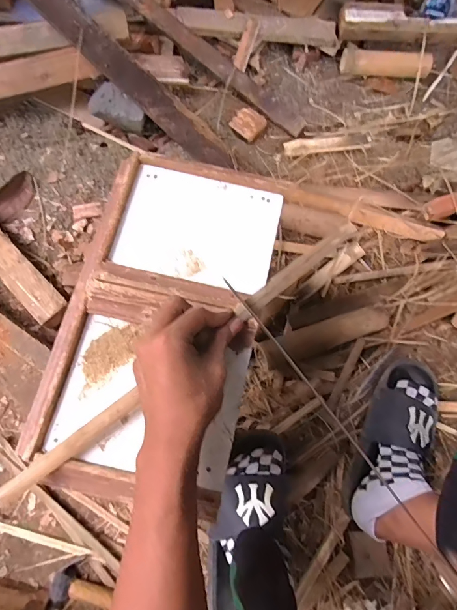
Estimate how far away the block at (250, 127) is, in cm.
79.4
